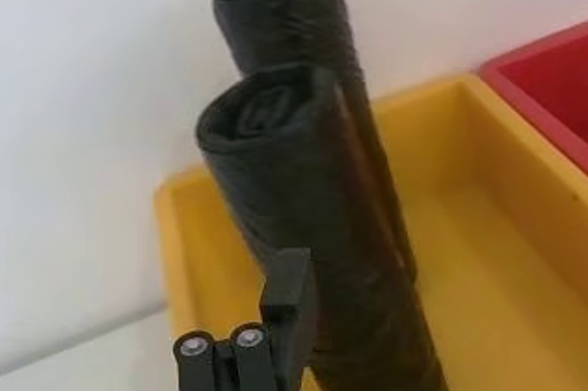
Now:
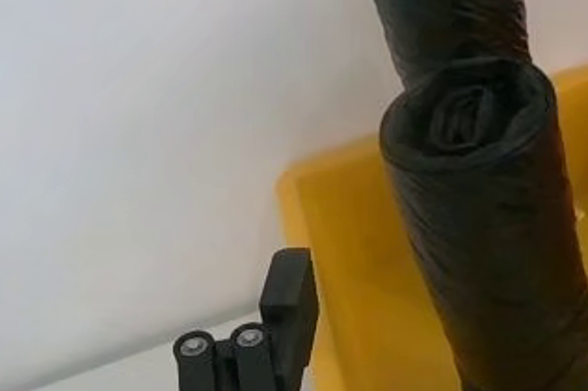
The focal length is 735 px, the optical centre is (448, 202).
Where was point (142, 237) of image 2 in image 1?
[25, 254]
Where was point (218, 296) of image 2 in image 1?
[104, 309]
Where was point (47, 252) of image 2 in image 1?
out of view
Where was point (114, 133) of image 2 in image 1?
out of view
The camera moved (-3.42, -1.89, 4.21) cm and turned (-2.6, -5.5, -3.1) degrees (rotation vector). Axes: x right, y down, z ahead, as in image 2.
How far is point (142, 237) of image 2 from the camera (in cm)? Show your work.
Match in image 1: (25, 254)
Lens distortion: small
With the camera's turn undone = (25, 254) rotated by (2.6, 5.5, 3.1) degrees = (114, 199)
Parallax in y = 199 - 237 = -38 px
Pixels from centre = 199 - 202 = -3 px
Depth = (focal length * move down - pixels from centre * move ahead) / parallax = (735 * (-1.89) - (-3) * 4.21) / (-38) = (-1389.15 - (-12.63)) / (-38) = -1376.52 / (-38) = 36.2 cm
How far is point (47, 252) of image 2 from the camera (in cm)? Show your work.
Match in image 1: out of view, so can't triangulate
Depth by eye ~ 34.9 cm
